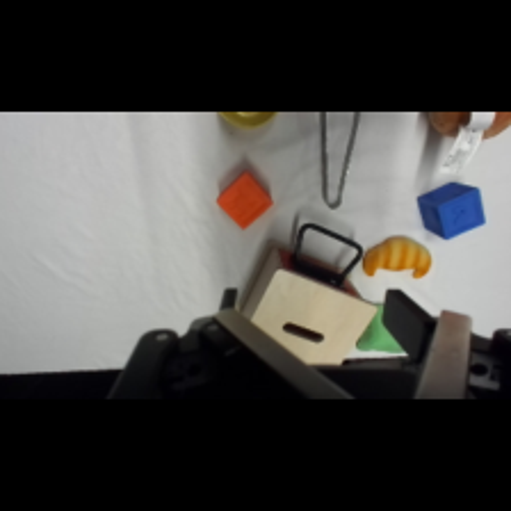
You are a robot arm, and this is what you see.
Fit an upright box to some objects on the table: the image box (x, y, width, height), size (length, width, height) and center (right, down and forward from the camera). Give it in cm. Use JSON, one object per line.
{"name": "blue cube", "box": [417, 182, 69, 58], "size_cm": [6.5, 6.5, 5.2], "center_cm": [28.4, -6.9, 41.0]}
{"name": "toy croissant", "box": [363, 237, 68, 41], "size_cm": [10.4, 6.5, 2.6], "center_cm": [23.4, 0.3, 45.3]}

